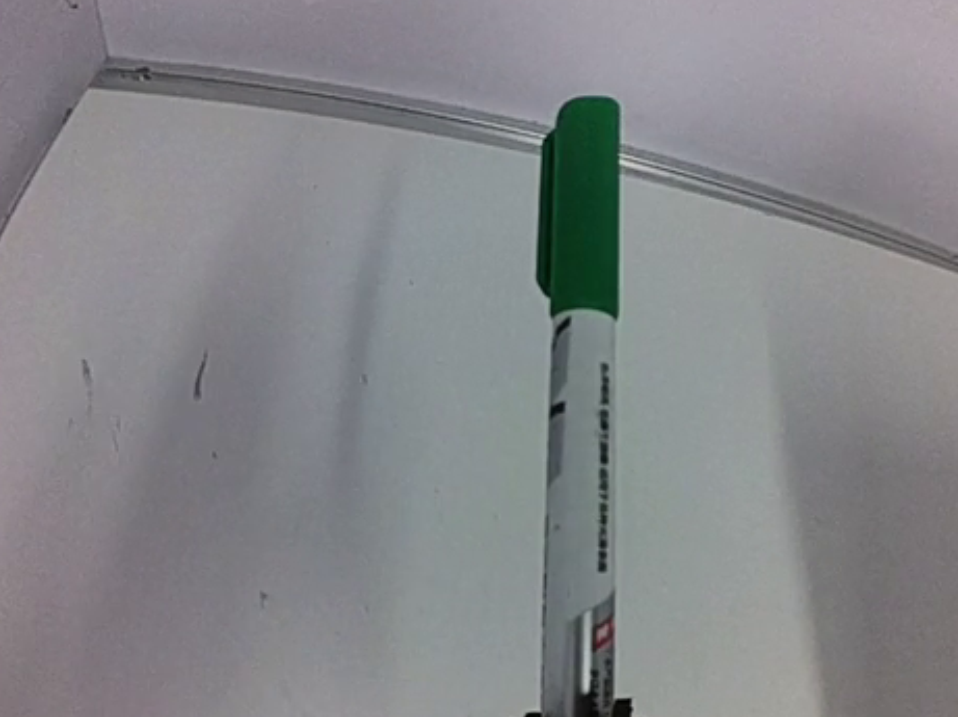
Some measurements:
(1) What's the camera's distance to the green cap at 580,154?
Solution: 0.112 m
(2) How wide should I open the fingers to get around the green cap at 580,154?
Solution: 0.012 m
